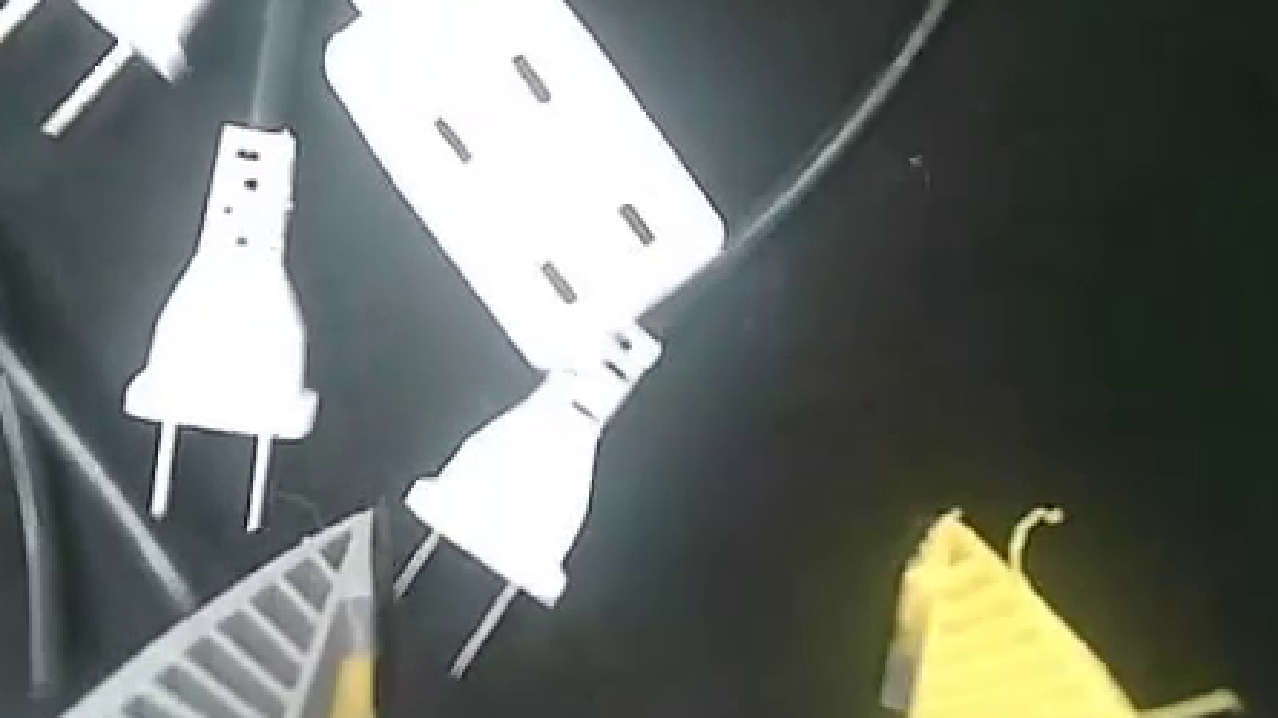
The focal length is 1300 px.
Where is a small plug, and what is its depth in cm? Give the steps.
Location: (225, 360)
Edges: (167, 304), (305, 355)
Size in the image = √((305 − 167)² + (355 − 304)²) = 147 px
Actual size ≈ 1.8 cm
Distance = focal length × actual size / size in the image = 1300 × 1.8 / 147 = 15.9 cm
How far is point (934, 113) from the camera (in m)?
0.17
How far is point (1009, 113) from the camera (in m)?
0.17
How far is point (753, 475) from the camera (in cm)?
18.0
